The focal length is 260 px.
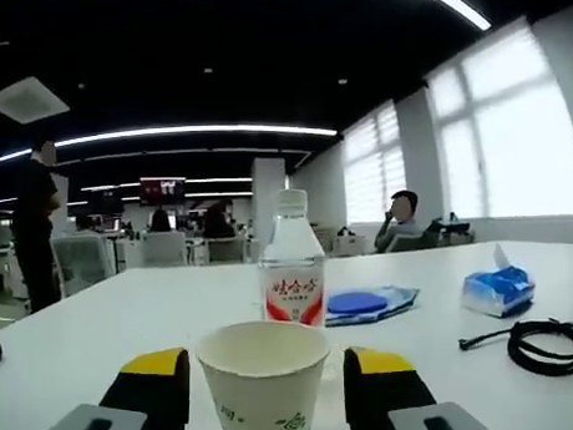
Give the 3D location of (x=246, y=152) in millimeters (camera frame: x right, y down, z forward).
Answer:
(-890, -1388, 5713)

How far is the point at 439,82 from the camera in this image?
2.69 meters

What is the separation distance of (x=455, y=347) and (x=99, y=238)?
5.988 feet

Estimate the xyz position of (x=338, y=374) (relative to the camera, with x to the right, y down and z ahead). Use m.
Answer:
(0.055, 0.161, 0.229)

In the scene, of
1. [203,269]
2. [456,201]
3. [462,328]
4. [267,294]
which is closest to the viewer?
[267,294]

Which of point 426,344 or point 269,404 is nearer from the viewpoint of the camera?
point 269,404

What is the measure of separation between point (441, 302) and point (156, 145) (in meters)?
5.74

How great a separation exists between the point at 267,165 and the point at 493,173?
14.706 ft

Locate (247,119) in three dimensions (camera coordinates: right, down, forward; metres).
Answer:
(-0.729, -1.830, 4.758)

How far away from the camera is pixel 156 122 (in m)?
4.29

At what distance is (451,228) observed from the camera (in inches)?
87.34

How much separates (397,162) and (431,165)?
0.70 meters

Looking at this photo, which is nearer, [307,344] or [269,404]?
[269,404]

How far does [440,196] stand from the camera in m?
2.85

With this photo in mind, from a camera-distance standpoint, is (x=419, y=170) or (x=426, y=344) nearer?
(x=426, y=344)

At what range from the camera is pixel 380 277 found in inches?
27.09

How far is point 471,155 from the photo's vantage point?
235.5cm

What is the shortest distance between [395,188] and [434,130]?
3.683 ft

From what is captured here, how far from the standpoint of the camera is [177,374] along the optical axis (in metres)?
0.08

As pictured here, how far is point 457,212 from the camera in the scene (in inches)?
102.26

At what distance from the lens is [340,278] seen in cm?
71.7

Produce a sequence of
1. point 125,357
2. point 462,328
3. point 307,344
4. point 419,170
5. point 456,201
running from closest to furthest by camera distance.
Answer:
point 307,344 < point 125,357 < point 462,328 < point 456,201 < point 419,170

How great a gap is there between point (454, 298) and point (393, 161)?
3.73 m
